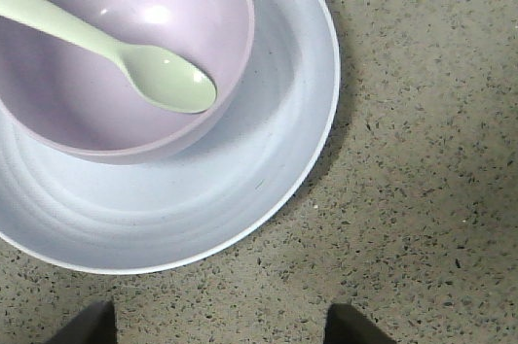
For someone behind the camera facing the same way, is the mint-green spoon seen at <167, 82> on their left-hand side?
yes

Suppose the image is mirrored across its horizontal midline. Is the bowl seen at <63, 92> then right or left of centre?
left

